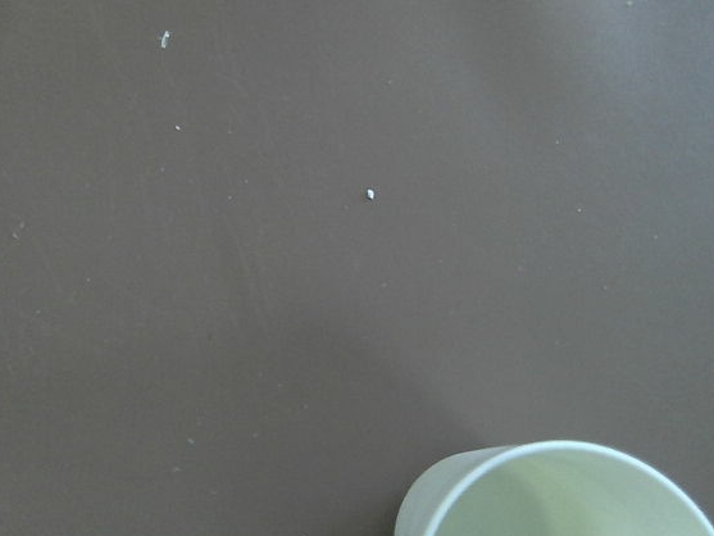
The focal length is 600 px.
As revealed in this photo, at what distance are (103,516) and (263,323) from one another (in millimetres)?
83

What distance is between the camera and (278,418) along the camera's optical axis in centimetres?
21.1

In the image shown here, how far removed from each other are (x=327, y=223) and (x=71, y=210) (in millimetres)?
93

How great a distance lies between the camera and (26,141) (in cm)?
22.0

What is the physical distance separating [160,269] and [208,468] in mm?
72

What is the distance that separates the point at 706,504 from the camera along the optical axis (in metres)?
0.22

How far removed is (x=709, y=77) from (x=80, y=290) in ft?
0.86

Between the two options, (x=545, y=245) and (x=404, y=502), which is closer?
(x=404, y=502)

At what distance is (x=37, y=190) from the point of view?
8.57 inches

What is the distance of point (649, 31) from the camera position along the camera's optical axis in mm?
248

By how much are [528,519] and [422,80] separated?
0.552ft

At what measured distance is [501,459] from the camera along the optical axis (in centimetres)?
19.4

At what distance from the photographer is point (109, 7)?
0.759 ft

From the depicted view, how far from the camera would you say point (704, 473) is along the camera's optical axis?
219 mm

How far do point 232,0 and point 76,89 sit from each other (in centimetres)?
6.9

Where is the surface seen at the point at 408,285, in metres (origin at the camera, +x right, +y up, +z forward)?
(0.019, -0.006, 0.222)

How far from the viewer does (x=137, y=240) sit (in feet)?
0.71

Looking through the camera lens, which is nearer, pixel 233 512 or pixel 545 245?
pixel 233 512

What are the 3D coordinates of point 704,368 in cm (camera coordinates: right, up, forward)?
(13.2, -3.8, 22.6)

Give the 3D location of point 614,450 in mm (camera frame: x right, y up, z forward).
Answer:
(94, -66, 217)

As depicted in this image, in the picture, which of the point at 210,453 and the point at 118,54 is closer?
the point at 210,453
